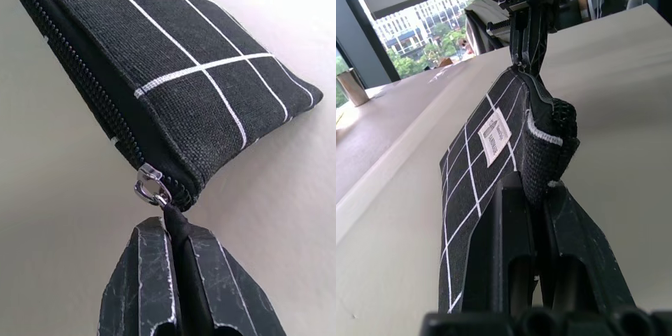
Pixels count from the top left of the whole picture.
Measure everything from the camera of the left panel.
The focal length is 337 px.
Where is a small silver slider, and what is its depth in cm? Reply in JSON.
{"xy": [151, 187], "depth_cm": 9.5}
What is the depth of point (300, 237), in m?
0.149
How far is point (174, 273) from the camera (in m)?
0.068
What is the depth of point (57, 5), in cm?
10.1
